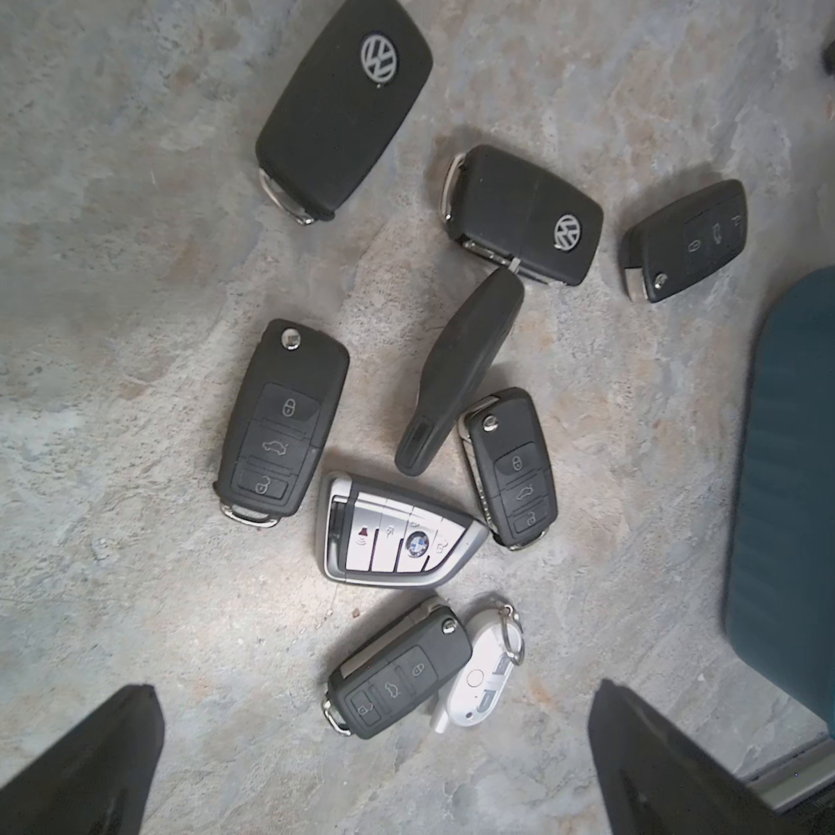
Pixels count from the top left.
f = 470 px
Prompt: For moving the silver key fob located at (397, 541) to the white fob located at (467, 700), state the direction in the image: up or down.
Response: Down.

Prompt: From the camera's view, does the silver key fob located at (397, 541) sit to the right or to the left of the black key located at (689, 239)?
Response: Left.

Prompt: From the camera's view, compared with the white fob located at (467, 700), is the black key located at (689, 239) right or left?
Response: Right.

